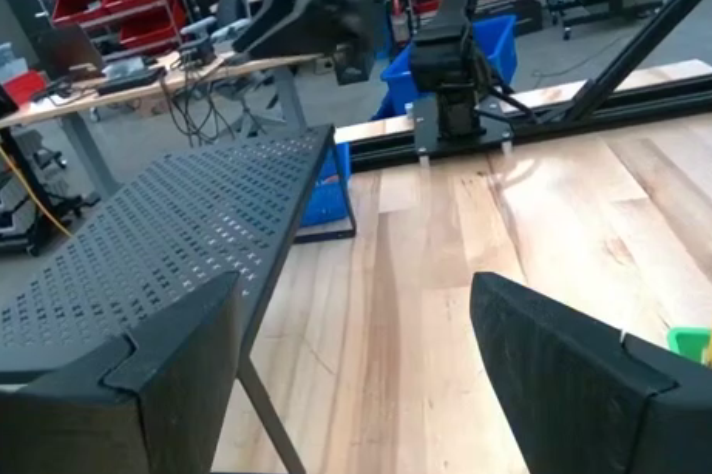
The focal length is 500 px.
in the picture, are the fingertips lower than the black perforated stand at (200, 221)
Yes.
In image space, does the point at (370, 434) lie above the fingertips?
No.
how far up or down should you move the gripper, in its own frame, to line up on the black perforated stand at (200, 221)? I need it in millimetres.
Move the gripper 90 millimetres down.
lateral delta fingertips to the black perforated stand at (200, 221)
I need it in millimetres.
About 104 millimetres to the left.
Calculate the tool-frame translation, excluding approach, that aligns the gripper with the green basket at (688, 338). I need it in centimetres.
The gripper should go 20.8 centimetres to the right and 11.4 centimetres down.
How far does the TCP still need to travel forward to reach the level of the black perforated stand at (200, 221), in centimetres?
27.9 centimetres.
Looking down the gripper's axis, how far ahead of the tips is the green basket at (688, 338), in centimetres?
15.2 centimetres along the approach axis.
